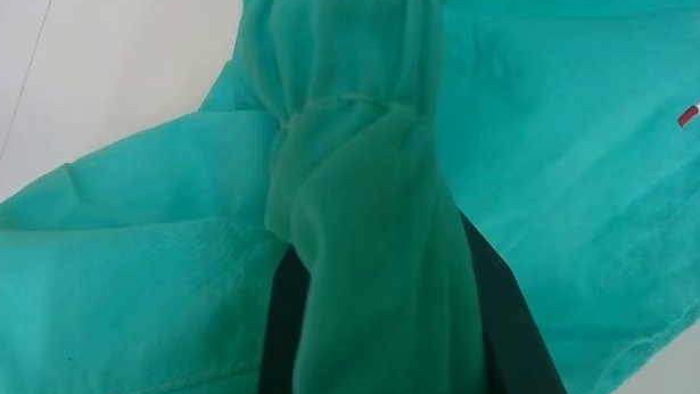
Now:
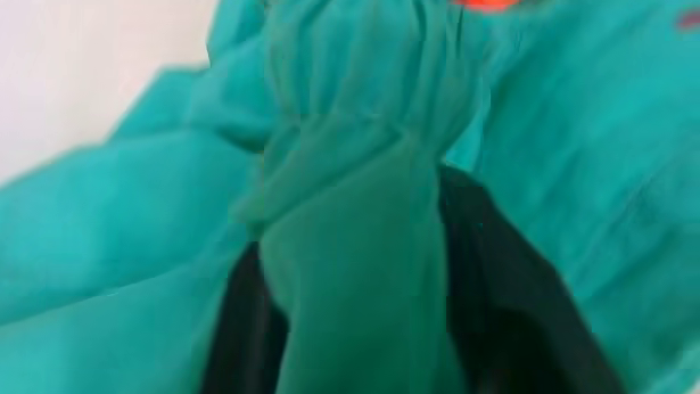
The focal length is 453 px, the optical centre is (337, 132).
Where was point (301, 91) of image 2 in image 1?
moved
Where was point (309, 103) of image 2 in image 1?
moved
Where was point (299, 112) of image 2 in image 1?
moved
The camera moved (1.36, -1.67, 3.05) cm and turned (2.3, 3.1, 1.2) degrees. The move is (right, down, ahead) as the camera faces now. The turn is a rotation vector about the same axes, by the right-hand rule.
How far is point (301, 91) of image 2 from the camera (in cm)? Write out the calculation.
In image 1: it moved, so can't triangulate
Depth: about 7.7 cm
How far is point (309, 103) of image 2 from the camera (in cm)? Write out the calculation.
In image 1: it moved, so can't triangulate
Depth: about 7.5 cm
